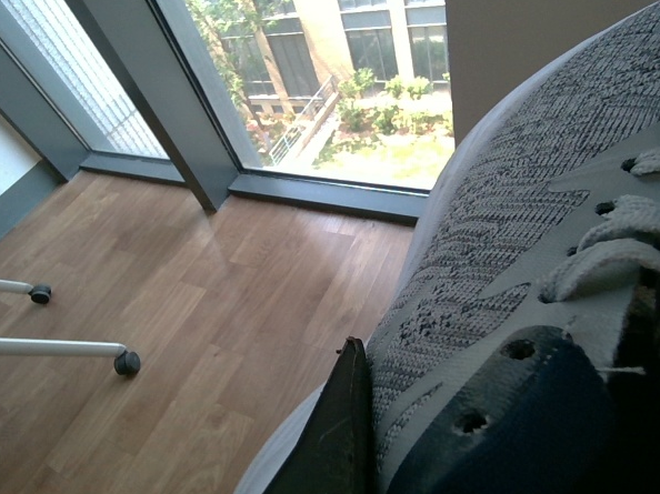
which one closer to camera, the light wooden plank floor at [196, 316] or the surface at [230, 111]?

light wooden plank floor at [196, 316]

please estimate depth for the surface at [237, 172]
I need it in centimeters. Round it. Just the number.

146

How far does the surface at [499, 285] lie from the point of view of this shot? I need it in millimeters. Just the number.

85

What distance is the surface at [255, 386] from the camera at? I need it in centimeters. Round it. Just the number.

94

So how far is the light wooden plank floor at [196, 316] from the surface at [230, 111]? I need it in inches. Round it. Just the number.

24

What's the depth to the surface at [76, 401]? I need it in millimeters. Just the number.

1038

